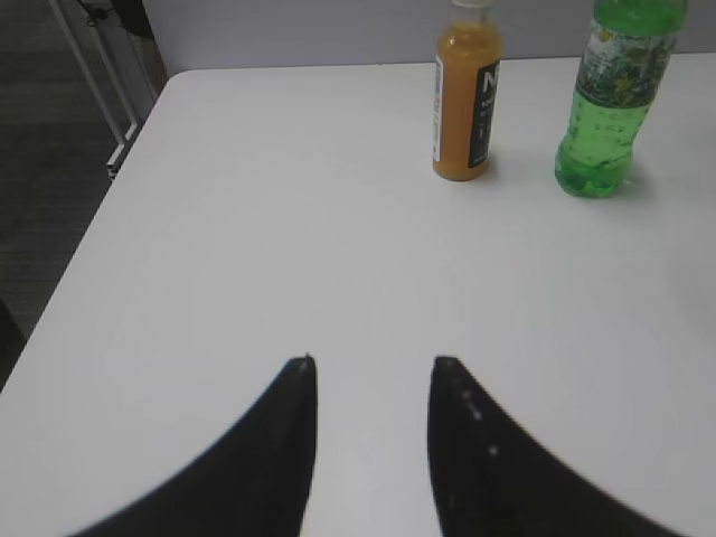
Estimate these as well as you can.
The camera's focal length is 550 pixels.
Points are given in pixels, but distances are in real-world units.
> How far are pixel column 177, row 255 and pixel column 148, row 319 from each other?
6.3 cm.
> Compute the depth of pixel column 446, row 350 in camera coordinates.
38.2 cm.
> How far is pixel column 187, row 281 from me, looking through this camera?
42.9 cm.
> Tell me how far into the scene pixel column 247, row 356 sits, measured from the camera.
38.2 cm.
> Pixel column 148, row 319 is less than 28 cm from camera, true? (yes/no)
No.
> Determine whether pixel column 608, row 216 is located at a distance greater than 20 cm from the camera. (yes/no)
Yes.
